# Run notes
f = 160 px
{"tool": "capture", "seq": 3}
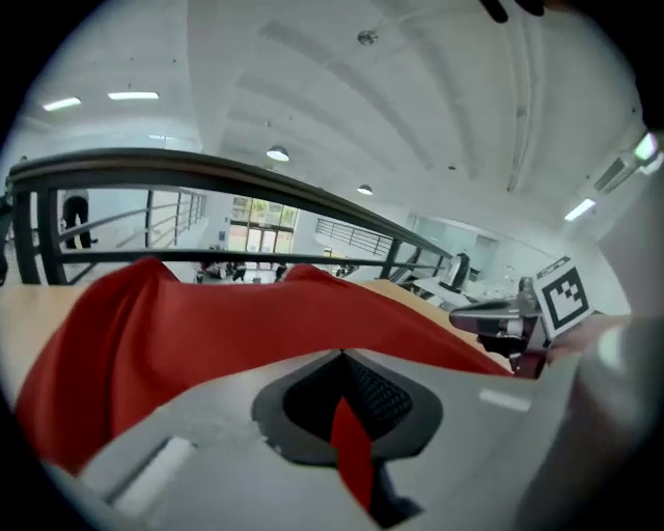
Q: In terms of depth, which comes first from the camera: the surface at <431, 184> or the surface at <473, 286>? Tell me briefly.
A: Pretty sure it's the surface at <473, 286>.
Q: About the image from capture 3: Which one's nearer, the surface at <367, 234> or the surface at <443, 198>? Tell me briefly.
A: The surface at <443, 198> is nearer.
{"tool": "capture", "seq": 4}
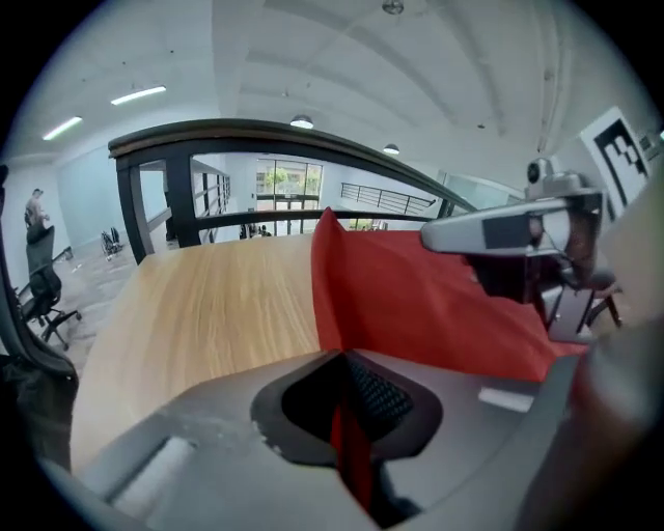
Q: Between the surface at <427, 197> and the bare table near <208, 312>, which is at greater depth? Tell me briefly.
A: The surface at <427, 197>, it's more distant.
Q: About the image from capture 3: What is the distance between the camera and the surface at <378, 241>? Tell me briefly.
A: It's roughly 6.1 m from the lens.
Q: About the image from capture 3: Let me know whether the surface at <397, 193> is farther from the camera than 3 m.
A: Yep.
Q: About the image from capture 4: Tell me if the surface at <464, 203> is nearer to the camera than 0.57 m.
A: Nope.
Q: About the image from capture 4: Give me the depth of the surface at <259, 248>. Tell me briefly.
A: 0.3 m or so.
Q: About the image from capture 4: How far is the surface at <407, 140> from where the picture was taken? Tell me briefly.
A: About 4.3 m.
